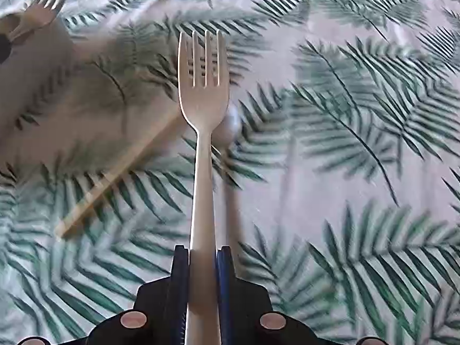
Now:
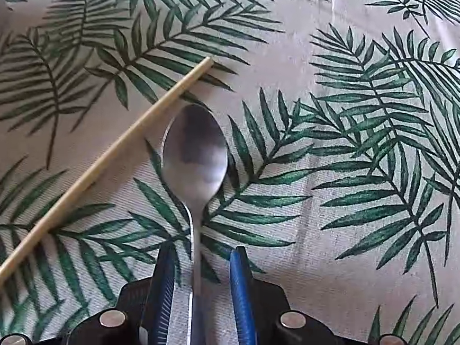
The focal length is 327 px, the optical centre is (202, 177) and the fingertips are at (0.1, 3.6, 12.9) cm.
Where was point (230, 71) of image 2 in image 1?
[238, 75]
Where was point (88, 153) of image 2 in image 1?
[152, 126]
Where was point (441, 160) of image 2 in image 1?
[391, 116]
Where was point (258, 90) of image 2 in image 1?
[256, 84]
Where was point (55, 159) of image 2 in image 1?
[129, 132]
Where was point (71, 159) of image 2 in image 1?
[140, 130]
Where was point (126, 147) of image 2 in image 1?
[177, 120]
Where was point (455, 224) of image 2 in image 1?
[404, 154]
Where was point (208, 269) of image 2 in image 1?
[229, 180]
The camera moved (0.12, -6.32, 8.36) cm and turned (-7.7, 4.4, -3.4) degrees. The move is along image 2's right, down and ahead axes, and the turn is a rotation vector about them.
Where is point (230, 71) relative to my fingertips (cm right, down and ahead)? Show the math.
In image 1: (238, 75)
Lens distortion: small
With the camera's turn undone = (238, 75) rotated by (7.7, -4.4, 3.4) degrees = (222, 27)
Parallax in y = 27 − 71 = -44 px
Pixels from centre = 27 − 177 = -150 px
Depth = (focal length × move down − pixels from centre × move ahead) ÷ parallax = (327 × (-6.32) − (-150) × 8.36) ÷ (-44) = (-2066.64 − (-1254)) ÷ (-44) = -812.64 ÷ (-44) = 18.5 cm
Right of the camera ≈ 1.7 cm
Down from the camera ≈ -6.3 cm
From the fingertips = (right, down, depth) − fingertips = (1.7, -6.3, 18.5) − (0.1, 3.6, 12.9) = (1.6, -9.9, 5.6) cm
Would closing now pinch that exact spot? no
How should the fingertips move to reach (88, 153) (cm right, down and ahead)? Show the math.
In image 1: (152, 126)
Lens distortion: small
With the camera's turn undone = (152, 126) rotated by (7.7, -4.4, 3.4) degrees = (129, 75)
Parallax in y = 75 − 153 = -78 px
Pixels from centre = 75 − 177 = -102 px
Depth = (focal length × move down − pixels from centre × move ahead) ÷ parallax = (327 × (-6.32) − (-102) × 8.36) ÷ (-78) = (-2066.64 − (-852.72)) ÷ (-78) = -1213.92 ÷ (-78) = 15.6 cm
Right of the camera ≈ -5.7 cm
Down from the camera ≈ -1.2 cm
From the fingertips = (right, down, depth) − fingertips = (-5.7, -1.2, 15.6) − (0.1, 3.6, 12.9) = (-5.8, -4.8, 2.7) cm
Would closing now pinch that exact spot? no
